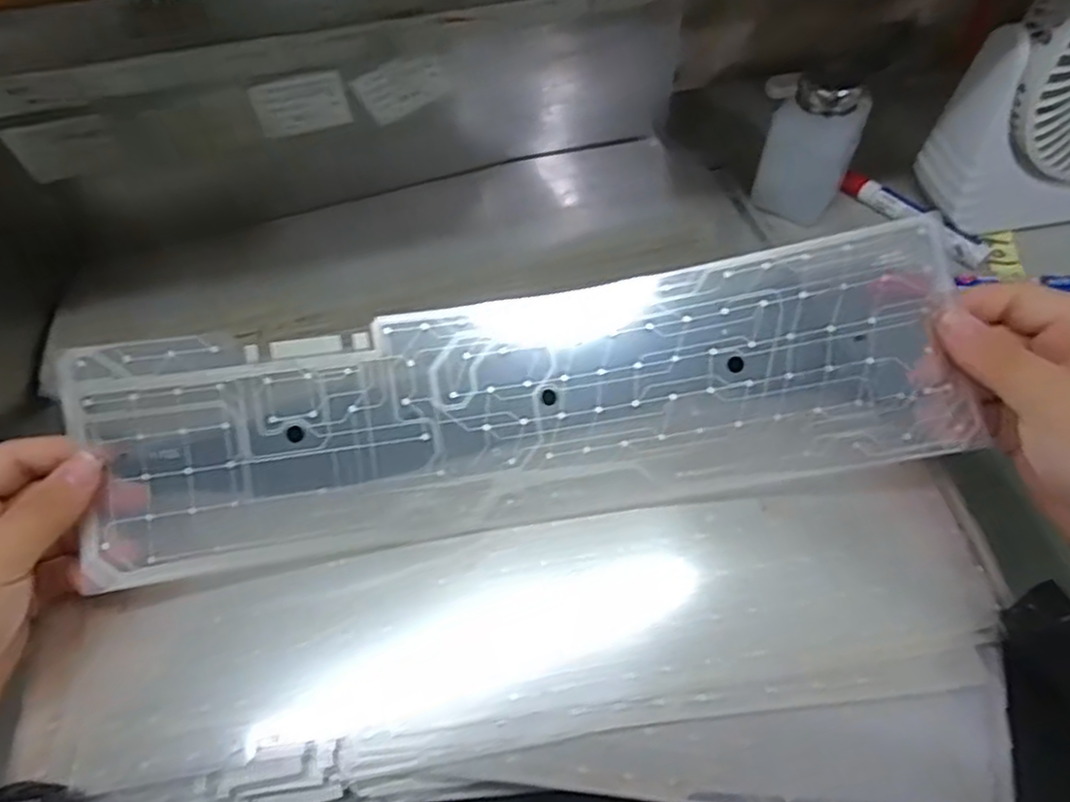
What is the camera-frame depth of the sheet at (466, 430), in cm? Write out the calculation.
Edge pixels: (66, 430), (951, 291)
Real size across the view ≈ 43.2 cm
Apparent size = √((951 - 66)² + (430 - 291)²) = 896 px
Focal length ≈ 690 px
Distance from the camera = focal length × real size / apparent size = 690 × 43.2 / 896 = 33.3 cm
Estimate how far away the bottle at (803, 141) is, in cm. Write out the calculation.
Edge pixels: (831, 88), (784, 219)
Real size across the view ≈ 9.7 cm
Apparent size = √((831 - 784)² + (219 - 88)²) = 139 px
Distance from the camera = focal length × real size / apparent size = 690 × 9.7 / 139 = 48.2 cm
